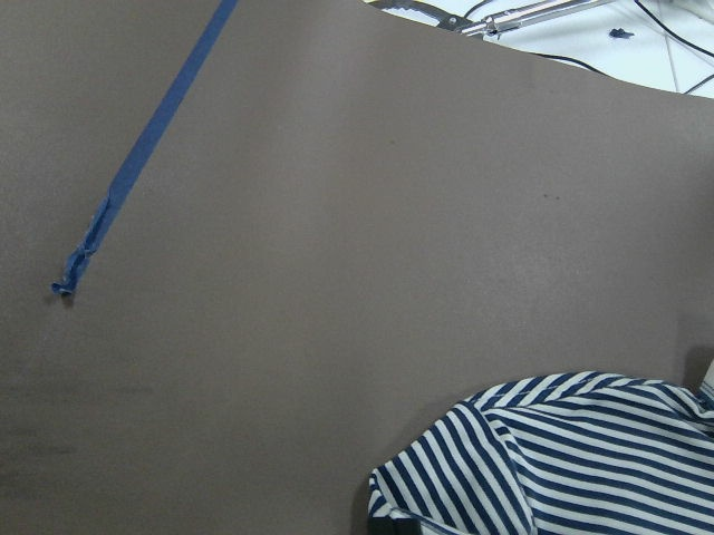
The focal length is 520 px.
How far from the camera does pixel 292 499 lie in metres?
0.193

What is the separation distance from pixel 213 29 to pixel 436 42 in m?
0.144

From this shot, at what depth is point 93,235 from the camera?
233 millimetres

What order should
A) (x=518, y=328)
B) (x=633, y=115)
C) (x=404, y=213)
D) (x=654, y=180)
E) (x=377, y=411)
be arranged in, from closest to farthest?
(x=377, y=411) → (x=518, y=328) → (x=404, y=213) → (x=654, y=180) → (x=633, y=115)

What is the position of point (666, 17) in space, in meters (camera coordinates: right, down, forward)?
(0.371, -0.305, 0.620)

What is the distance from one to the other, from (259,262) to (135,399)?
0.256 ft

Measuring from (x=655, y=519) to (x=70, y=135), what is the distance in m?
0.315

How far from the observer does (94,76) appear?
0.919 feet

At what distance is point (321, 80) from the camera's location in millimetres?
308

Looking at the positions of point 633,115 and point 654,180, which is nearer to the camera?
point 654,180

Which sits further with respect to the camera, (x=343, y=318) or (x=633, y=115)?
(x=633, y=115)

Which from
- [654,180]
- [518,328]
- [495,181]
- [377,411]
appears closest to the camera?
[377,411]

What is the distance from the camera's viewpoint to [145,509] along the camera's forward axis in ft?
0.601

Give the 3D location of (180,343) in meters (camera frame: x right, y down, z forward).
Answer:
(-0.073, 0.030, 0.215)

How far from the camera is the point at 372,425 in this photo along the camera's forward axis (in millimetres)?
212

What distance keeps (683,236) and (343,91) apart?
0.213 meters

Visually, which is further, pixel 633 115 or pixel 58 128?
pixel 633 115

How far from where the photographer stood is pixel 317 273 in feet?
0.797

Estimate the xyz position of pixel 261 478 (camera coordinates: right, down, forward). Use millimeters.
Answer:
(-36, 78, 195)

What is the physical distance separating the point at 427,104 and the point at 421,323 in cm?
14.7

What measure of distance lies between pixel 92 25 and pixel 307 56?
12.5 centimetres

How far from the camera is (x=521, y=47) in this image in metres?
0.535

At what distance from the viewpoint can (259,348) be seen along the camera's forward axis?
8.66 inches
